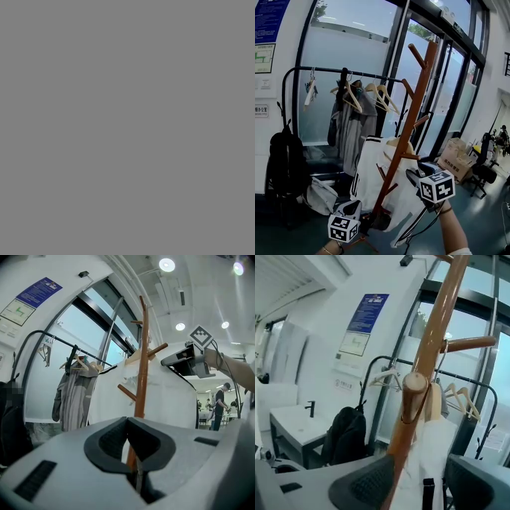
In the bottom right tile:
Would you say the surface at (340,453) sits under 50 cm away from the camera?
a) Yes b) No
b

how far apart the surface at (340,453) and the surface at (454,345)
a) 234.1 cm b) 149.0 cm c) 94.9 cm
c

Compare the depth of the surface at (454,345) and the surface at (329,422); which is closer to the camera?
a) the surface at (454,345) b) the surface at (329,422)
a

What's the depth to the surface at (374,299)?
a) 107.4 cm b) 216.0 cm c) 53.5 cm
a

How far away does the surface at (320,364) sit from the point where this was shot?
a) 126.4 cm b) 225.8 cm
a

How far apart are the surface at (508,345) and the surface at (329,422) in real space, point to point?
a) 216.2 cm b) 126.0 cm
a

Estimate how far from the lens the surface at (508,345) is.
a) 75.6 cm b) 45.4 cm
a

